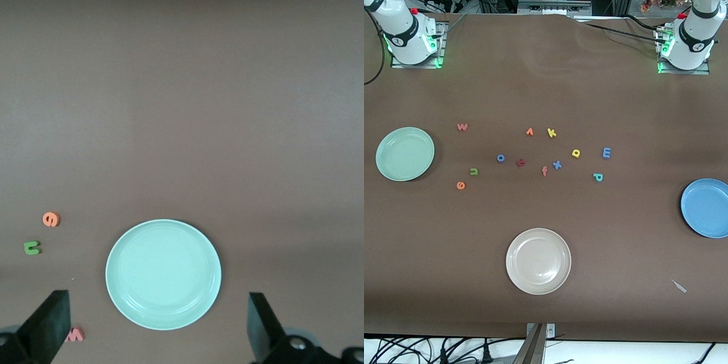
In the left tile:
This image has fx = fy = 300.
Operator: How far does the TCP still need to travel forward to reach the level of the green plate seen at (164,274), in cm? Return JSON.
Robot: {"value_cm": 35.8}
